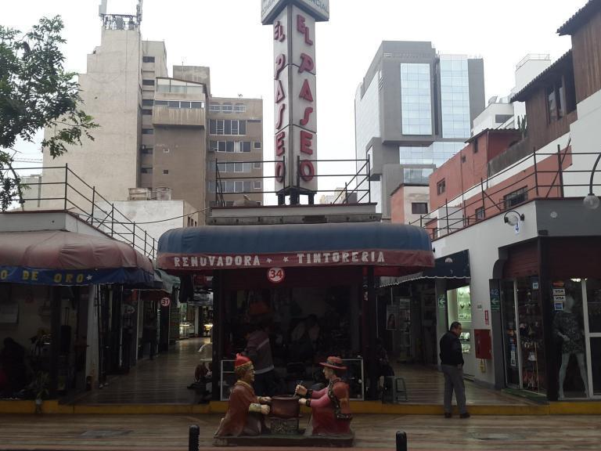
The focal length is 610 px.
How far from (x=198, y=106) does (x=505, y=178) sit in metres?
44.9

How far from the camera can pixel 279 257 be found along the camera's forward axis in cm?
1227

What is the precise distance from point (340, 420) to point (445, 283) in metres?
10.7

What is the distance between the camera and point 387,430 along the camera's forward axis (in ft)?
36.0

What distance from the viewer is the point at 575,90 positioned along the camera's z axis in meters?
21.8

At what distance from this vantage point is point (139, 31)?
217 feet

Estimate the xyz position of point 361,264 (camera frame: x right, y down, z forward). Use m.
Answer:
(1.20, 0.77, 12.15)

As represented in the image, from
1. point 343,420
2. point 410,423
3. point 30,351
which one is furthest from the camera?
point 30,351

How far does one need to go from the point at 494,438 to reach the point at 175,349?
2359cm

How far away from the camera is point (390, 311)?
80.9 feet

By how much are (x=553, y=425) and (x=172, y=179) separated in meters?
56.0

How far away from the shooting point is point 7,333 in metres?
14.7

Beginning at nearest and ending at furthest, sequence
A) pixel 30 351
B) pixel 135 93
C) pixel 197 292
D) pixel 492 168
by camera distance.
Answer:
pixel 30 351, pixel 197 292, pixel 492 168, pixel 135 93

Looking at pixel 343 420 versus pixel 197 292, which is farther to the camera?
pixel 197 292

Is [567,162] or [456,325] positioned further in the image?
[567,162]

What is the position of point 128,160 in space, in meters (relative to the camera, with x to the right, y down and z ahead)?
(-17.35, -6.60, 62.38)

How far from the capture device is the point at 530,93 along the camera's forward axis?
2648cm

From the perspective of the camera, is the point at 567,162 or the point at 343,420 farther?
the point at 567,162

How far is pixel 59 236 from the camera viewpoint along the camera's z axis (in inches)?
525

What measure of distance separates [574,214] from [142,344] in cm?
1806

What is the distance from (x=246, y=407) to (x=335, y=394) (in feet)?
4.71

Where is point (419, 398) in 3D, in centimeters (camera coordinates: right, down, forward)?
(272, 395, 1401)

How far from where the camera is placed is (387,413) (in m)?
12.7
